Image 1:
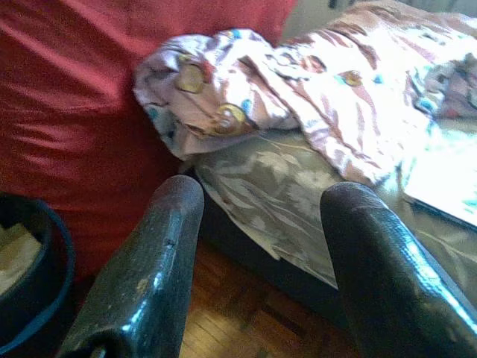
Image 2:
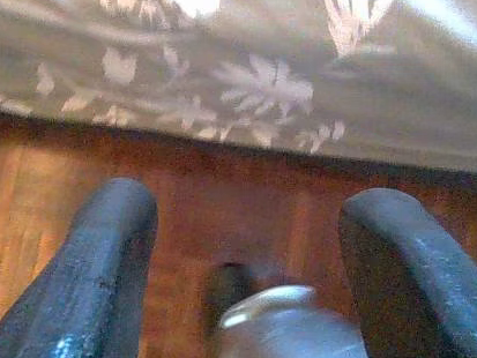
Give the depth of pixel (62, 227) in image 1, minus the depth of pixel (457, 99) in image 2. 12.3 in.
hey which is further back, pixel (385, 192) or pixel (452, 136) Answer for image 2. Pixel (452, 136).
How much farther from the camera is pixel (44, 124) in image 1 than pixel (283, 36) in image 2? 9.9 in.
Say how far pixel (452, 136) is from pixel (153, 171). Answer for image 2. ~16.3 in.
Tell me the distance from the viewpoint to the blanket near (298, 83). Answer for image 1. ~24.5 in.
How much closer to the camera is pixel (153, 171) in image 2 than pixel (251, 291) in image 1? 5.8 in.
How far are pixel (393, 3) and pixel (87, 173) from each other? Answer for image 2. ~19.8 in.
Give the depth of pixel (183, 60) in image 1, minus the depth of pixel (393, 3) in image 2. 14.9 in.
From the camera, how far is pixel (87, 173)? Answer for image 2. ~26.0 in.
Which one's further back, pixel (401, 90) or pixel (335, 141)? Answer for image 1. Pixel (401, 90).
